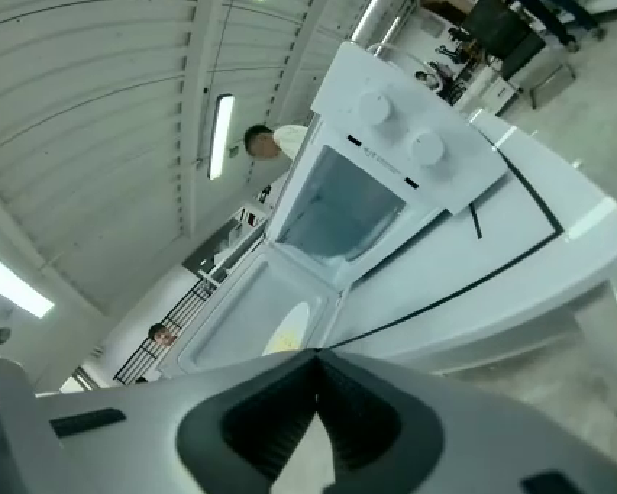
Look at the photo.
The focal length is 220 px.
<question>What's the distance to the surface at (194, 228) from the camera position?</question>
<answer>3.32 meters</answer>
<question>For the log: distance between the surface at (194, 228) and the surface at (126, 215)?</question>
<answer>1.27 meters</answer>
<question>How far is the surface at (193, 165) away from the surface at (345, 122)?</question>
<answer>2.70 meters</answer>
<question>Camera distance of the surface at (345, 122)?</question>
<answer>0.24 meters</answer>
